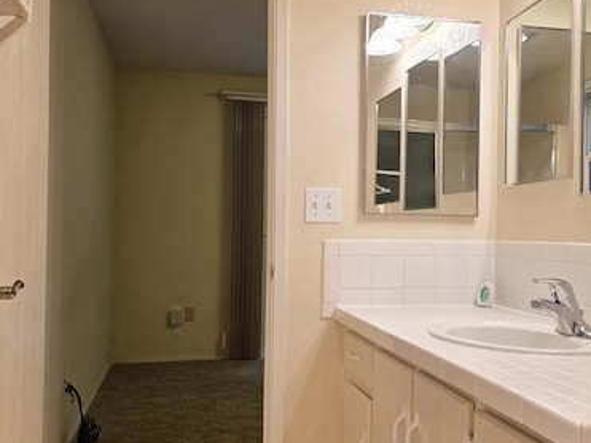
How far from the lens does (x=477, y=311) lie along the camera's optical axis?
72.1 inches

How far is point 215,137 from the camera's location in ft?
17.5

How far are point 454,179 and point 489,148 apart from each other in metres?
0.17

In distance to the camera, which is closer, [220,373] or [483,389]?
[483,389]

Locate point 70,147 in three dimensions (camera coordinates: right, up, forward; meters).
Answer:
(-1.15, 0.38, 3.18)

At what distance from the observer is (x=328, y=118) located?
198 centimetres

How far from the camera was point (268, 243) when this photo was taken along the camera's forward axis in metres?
1.98

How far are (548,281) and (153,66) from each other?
173 inches

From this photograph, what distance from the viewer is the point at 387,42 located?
2.00 meters

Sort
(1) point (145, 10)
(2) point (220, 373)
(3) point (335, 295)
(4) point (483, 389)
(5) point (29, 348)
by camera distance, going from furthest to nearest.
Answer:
(2) point (220, 373)
(1) point (145, 10)
(3) point (335, 295)
(5) point (29, 348)
(4) point (483, 389)

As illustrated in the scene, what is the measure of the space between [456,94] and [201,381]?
3.09 m

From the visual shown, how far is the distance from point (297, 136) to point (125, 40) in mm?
2998

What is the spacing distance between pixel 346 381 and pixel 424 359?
0.78 m

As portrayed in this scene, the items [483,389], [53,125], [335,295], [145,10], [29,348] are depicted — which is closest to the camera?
[483,389]

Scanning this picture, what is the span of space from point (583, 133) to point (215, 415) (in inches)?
106

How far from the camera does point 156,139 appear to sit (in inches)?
205

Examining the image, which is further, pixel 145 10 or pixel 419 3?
pixel 145 10

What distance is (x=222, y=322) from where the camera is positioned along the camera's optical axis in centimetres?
527

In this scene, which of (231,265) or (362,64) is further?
(231,265)

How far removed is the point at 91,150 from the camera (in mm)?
3841

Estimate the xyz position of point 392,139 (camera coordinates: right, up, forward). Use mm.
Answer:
(334, 280, 2008)

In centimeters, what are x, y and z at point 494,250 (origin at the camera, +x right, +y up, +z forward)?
(70, -10, 203)

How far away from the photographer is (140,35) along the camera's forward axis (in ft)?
14.3
